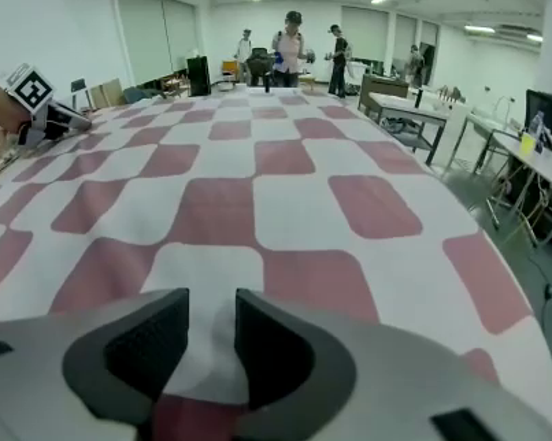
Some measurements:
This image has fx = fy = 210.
[request] please estimate depth for the point at x=70, y=63
(Unit: m)
[reply] 1.2 m
[request] Distance of the point at x=212, y=10 from the lens (m)?
[reply] 3.8 m
[request] Please verify whether the lens is less than 1.7 m from the point at x=165, y=88.
[reply] no
